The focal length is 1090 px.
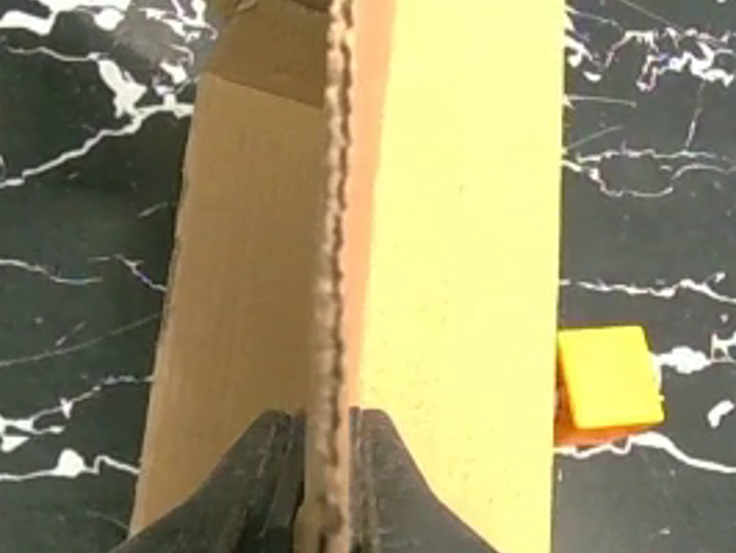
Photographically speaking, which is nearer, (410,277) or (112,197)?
(410,277)

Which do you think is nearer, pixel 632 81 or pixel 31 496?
pixel 31 496

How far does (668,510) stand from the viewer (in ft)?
1.071

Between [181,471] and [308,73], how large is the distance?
114mm

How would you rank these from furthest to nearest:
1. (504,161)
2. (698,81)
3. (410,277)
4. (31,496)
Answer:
(698,81) → (31,496) → (504,161) → (410,277)

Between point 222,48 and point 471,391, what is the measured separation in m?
0.143

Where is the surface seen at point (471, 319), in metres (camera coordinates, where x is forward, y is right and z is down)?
(0.220, 0.021, 0.009)

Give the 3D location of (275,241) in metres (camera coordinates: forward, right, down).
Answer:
(0.301, -0.026, -0.009)

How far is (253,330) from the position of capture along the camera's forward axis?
293 mm

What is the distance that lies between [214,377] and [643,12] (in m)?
0.216

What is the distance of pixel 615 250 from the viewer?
1.166 feet

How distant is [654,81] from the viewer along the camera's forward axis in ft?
1.273

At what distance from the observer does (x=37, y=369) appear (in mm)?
283

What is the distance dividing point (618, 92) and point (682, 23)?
46mm

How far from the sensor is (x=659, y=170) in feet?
1.227

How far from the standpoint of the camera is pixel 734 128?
0.392 meters

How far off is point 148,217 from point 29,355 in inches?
2.04

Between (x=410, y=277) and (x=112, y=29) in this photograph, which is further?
(x=112, y=29)

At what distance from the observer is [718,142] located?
387mm

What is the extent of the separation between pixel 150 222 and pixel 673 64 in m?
0.201

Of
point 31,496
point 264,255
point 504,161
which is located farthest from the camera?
point 264,255

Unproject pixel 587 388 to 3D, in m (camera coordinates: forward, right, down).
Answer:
(0.300, 0.061, 0.031)

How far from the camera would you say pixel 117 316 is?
29.5 centimetres
